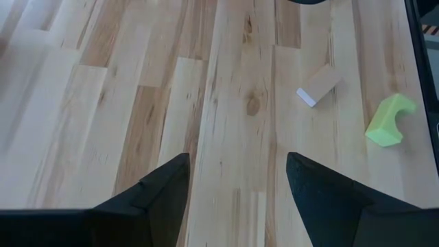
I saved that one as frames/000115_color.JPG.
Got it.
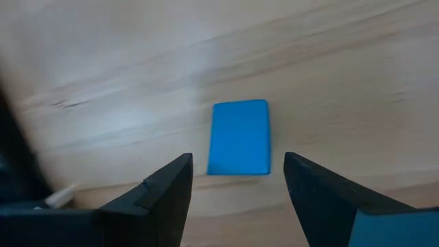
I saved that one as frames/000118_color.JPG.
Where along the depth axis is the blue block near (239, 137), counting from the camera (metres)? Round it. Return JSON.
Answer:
{"result_m": 0.11}
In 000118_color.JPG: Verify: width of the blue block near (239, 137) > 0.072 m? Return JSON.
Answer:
{"result": false}
